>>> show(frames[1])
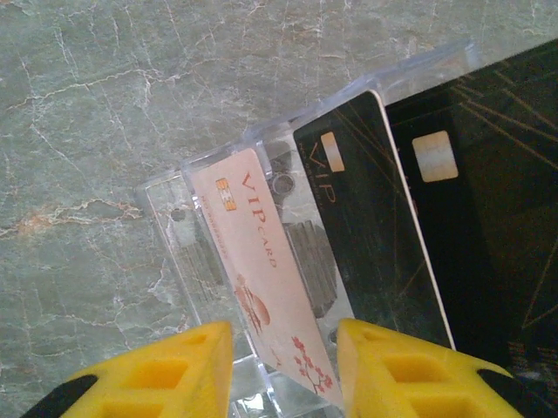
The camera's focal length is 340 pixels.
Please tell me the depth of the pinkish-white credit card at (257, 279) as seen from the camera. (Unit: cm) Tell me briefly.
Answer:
Estimated at 12.0 centimetres.
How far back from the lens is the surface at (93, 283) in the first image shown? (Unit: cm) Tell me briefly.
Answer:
Approximately 16.2 centimetres.
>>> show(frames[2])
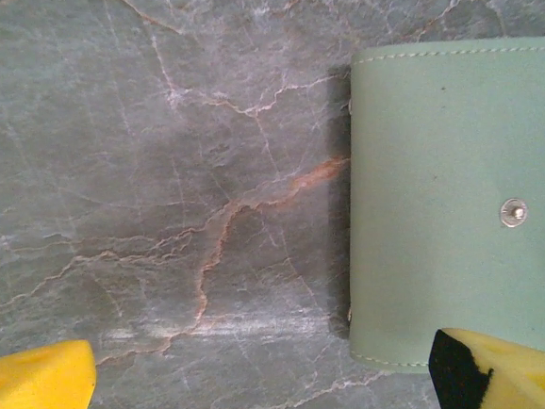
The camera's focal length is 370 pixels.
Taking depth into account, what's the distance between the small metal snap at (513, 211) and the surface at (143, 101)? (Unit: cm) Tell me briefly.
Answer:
About 12.1 centimetres, straight-line.
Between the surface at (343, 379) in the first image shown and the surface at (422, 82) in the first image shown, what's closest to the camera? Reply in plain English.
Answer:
Looks like the surface at (343, 379) in the first image shown.
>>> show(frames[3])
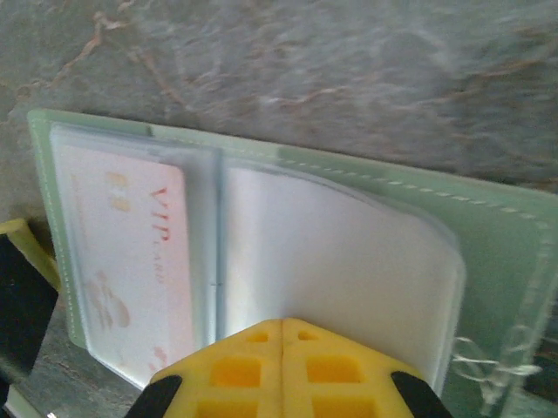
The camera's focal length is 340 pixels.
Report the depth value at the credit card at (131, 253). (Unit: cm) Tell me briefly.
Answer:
Estimated at 12.1 centimetres.
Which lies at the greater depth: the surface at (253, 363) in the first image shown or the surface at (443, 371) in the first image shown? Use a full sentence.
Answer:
The surface at (253, 363) in the first image shown is the farther one.
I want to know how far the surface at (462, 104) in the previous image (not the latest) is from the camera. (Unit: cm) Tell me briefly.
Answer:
About 11.2 centimetres.
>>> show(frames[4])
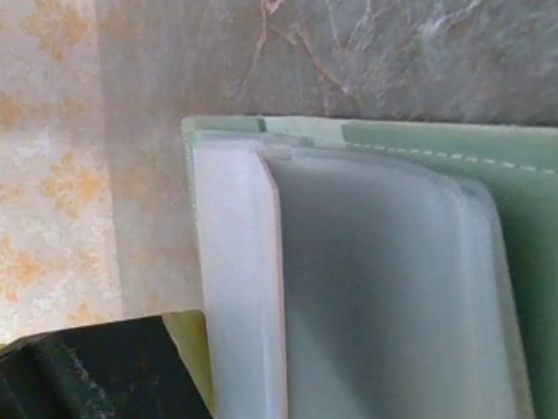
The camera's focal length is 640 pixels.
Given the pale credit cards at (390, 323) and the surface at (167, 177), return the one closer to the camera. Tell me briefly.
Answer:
The pale credit cards at (390, 323) are closest.
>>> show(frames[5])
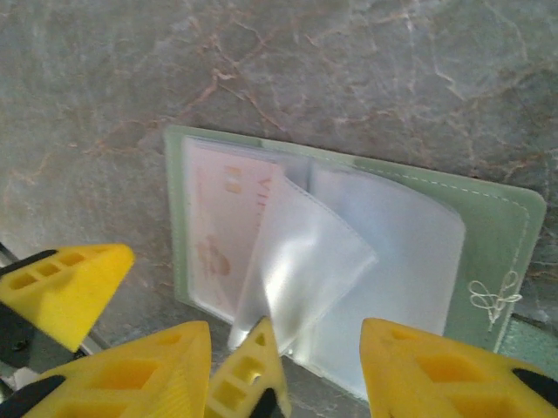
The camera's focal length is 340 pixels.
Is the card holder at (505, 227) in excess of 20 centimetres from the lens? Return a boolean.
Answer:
False
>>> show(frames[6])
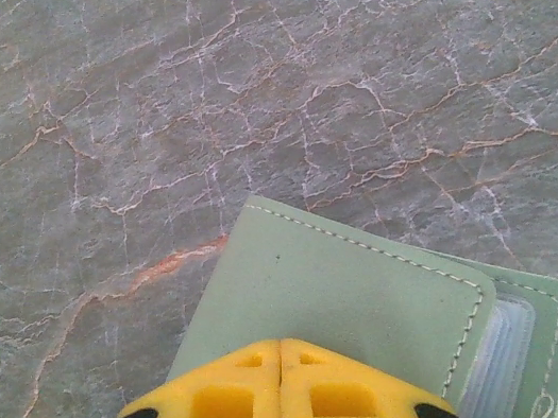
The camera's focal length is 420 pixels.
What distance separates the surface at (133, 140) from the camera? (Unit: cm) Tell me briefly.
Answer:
Maybe 14.2 centimetres.
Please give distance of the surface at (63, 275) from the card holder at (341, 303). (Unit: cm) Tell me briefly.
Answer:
9.3 centimetres or so.
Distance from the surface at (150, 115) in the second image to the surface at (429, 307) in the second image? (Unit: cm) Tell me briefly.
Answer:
Approximately 10.9 centimetres.
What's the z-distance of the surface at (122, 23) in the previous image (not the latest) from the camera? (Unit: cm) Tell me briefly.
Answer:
Its depth is about 18.9 centimetres.
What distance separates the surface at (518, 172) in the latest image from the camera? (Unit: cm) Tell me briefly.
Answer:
Close to 9.4 centimetres.
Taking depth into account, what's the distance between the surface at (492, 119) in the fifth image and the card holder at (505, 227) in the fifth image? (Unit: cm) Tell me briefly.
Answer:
Estimated: 3.2 centimetres.
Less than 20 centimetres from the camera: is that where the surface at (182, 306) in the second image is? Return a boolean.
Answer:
True
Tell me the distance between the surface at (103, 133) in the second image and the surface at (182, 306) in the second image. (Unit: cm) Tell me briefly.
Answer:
Close to 6.4 centimetres.
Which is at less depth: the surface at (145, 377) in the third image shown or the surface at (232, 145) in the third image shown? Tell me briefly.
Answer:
Closer: the surface at (232, 145) in the third image shown
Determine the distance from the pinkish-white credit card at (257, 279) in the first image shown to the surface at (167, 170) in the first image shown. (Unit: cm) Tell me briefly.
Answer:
About 7.3 centimetres.
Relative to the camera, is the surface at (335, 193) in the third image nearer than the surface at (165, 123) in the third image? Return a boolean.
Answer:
True
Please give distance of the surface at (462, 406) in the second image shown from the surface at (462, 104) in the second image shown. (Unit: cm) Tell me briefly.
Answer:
That's roughly 8.1 centimetres.
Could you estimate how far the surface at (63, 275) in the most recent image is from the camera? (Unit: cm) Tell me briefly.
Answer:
It's about 13.2 centimetres away.
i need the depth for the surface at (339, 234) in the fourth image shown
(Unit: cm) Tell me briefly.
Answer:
I'd estimate 10.1 centimetres.
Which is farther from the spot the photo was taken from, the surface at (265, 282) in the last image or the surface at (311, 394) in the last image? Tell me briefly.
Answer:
Farther: the surface at (265, 282) in the last image
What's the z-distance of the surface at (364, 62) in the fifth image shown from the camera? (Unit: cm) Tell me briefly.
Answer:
11.6 centimetres or so.
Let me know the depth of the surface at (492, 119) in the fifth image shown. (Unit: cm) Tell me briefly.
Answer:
Around 9.8 centimetres.
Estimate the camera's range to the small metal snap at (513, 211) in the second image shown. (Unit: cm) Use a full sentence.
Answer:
The camera is 11.8 centimetres from the small metal snap at (513, 211) in the second image shown.
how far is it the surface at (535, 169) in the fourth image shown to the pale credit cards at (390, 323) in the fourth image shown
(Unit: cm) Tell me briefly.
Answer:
About 3.6 centimetres, straight-line.
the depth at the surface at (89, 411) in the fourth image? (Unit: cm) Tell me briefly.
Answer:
I'd estimate 16.2 centimetres.
